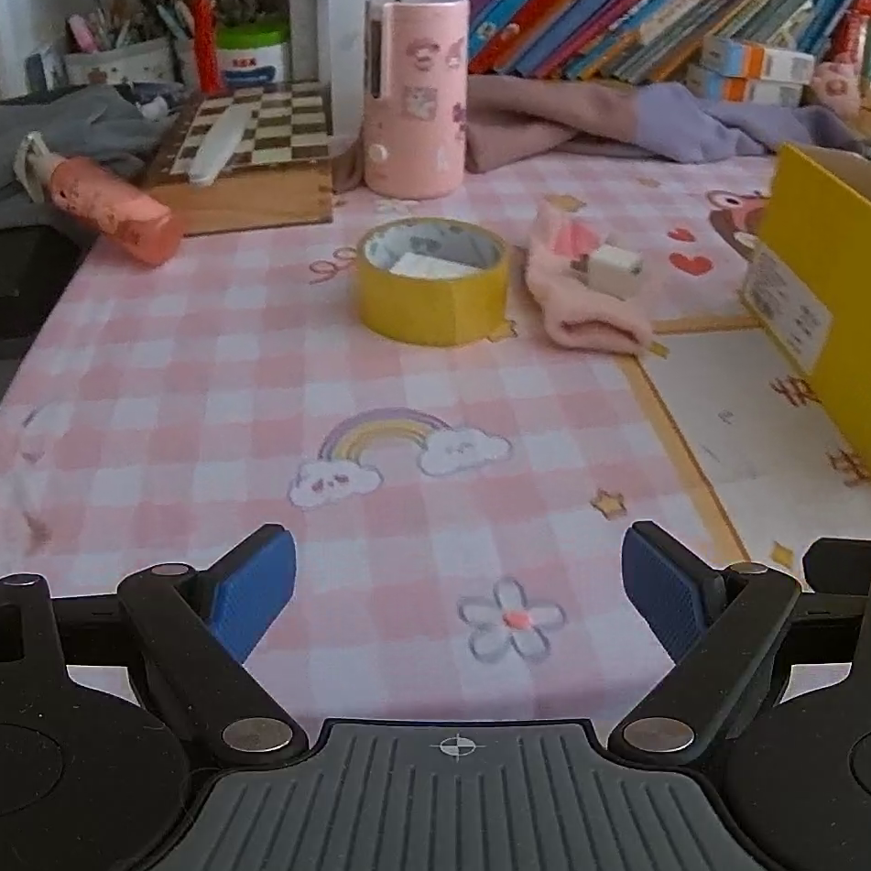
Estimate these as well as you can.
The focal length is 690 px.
Is the 0.06 m finger gap wide enough to fit the tape roll at <430, 280>?
a) Yes
b) No
Answer: b
In the displayed image, does the pink cloth at <582, 318> lie down or up relative to the pink cup at <414, 127>?
a) up
b) down
Answer: b
In relation to the pink cloth at <582, 318>, is the tape roll at <430, 280> right or left in the image?
a) left
b) right
Answer: a
